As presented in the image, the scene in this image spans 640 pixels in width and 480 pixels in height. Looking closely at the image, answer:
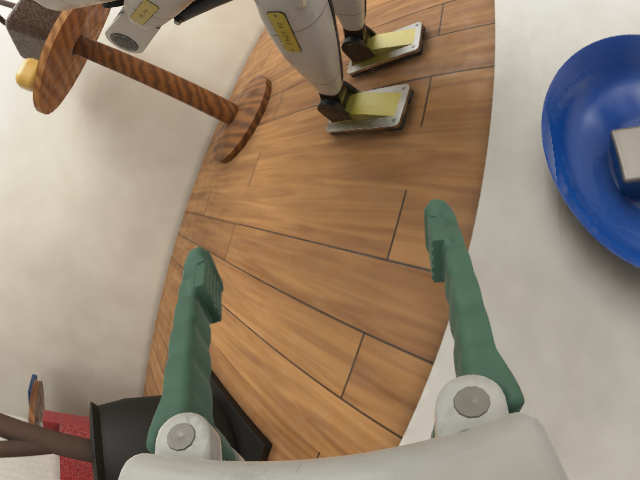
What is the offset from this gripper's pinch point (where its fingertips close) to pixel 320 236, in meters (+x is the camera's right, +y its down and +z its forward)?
(0.002, -0.012, 0.479)

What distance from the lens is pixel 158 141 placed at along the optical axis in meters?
1.386

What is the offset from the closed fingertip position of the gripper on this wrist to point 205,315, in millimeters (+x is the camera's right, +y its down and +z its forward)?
(-56, 34, -34)

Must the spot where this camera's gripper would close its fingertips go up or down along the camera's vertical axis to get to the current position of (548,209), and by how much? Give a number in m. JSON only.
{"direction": "up", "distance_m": 0.043}

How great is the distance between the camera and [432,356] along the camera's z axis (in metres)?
0.401

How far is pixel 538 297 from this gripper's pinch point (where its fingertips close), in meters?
0.297

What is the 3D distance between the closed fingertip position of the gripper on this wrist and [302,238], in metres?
0.525

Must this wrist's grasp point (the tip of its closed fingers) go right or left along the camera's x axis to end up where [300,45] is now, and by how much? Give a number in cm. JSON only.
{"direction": "left", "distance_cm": 2.8}

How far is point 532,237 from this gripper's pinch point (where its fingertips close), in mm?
305

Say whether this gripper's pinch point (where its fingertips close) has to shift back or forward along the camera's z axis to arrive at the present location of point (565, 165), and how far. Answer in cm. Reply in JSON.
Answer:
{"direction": "forward", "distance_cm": 9.5}

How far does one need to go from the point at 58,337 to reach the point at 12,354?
1.093 feet

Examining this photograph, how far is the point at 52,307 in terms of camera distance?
1114 mm

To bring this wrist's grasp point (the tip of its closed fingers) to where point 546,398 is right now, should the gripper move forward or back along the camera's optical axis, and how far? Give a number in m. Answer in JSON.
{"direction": "forward", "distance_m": 0.073}

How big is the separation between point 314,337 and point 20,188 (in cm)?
154.0

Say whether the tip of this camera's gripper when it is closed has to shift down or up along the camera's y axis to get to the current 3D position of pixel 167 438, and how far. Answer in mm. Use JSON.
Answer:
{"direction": "down", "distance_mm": 50}

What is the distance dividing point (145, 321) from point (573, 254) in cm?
179.5

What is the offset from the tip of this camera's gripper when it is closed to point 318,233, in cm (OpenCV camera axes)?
(-0.2, -1.8, 48.7)

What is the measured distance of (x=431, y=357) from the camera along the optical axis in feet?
1.316

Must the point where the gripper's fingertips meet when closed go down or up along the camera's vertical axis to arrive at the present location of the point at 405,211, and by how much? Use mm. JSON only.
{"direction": "up", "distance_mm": 53}

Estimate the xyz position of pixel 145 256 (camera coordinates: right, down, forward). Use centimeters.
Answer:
(-92.4, 8.7, 143.4)
